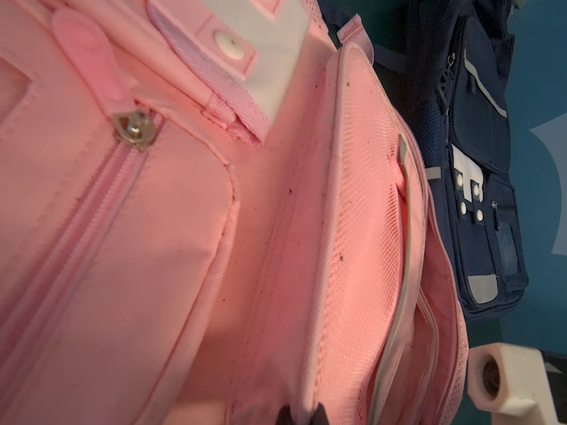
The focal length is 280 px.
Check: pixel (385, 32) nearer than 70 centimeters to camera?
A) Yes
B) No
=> A)
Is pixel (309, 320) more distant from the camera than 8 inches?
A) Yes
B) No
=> B)
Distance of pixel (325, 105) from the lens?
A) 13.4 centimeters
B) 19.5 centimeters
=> A)
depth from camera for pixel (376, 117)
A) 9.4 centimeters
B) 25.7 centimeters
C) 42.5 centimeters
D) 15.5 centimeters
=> D)
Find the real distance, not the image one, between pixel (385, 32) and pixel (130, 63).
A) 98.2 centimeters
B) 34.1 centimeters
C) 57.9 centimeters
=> B)
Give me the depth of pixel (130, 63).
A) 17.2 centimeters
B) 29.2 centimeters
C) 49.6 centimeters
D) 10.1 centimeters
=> D)
